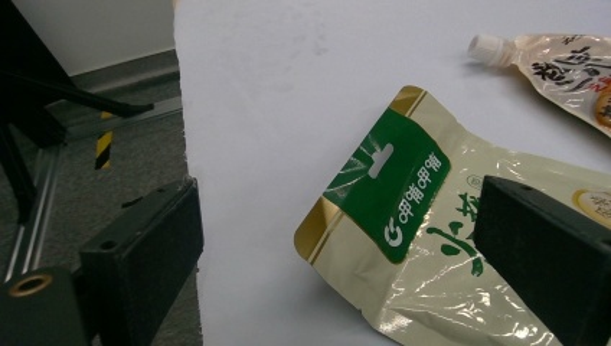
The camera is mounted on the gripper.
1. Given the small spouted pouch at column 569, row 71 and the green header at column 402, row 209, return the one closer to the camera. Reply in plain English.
For the small spouted pouch at column 569, row 71 versus the green header at column 402, row 209, closer to the camera is the green header.
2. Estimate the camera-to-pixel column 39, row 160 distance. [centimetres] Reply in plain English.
The camera is separated from pixel column 39, row 160 by 115.5 centimeters.
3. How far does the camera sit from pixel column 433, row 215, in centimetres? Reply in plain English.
Pixel column 433, row 215 appears at a camera distance of 15.9 centimeters.
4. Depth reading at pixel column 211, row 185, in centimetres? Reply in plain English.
In this image, the depth of pixel column 211, row 185 is roughly 18.7 centimeters.
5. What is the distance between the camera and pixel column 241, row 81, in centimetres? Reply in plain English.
From where the picture was taken, pixel column 241, row 81 is about 24.9 centimeters away.
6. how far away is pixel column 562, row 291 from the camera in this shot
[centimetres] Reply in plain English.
In this image, the depth of pixel column 562, row 291 is roughly 6.7 centimeters.
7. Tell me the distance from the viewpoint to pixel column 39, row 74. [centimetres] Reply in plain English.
The camera sees pixel column 39, row 74 at a depth of 103.1 centimeters.
